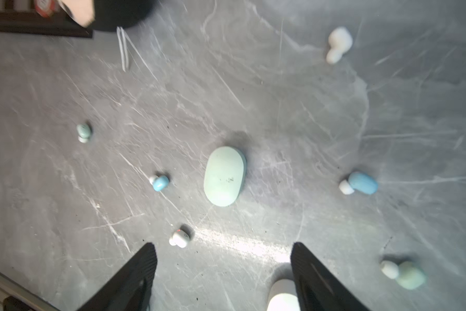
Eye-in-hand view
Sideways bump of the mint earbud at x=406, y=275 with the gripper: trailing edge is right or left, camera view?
left
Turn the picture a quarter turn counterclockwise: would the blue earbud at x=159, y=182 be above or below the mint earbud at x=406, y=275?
below
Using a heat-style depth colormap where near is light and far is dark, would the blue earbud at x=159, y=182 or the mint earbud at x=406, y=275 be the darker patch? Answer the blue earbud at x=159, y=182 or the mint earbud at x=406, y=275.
the blue earbud
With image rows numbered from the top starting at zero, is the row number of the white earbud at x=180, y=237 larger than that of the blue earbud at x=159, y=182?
yes
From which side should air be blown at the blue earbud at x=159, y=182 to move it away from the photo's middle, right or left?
right
